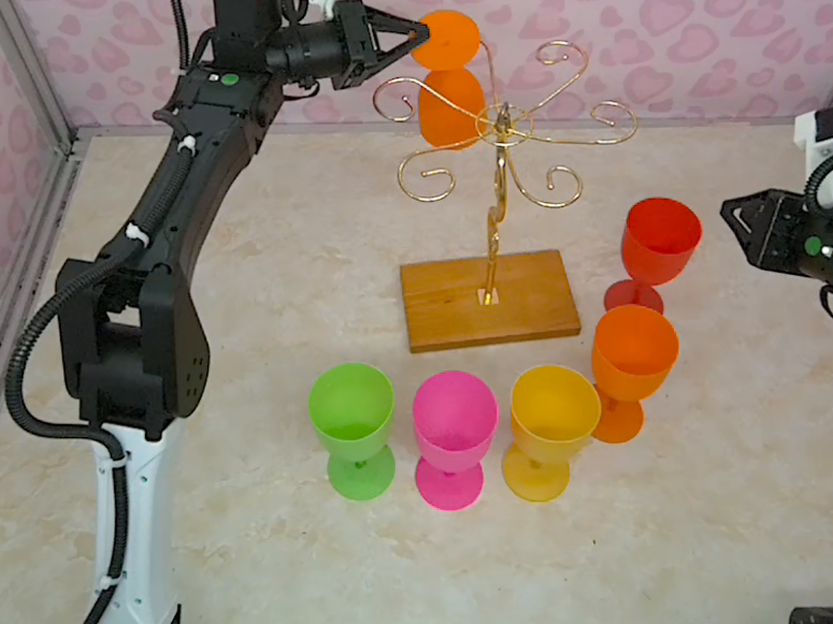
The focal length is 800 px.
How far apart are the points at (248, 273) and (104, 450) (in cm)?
47.6
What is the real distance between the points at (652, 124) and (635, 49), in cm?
14.0
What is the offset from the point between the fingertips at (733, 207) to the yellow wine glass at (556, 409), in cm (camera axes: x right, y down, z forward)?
-16.4, 20.3, 3.4
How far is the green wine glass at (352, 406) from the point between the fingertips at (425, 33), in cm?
39.4
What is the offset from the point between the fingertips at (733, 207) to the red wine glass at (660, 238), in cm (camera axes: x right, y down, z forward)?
-2.7, 3.7, 13.5
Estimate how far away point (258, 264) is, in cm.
108.0
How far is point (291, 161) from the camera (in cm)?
120.0
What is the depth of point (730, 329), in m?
1.01
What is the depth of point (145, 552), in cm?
62.8
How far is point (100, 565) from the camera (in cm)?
63.0
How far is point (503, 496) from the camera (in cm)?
87.4
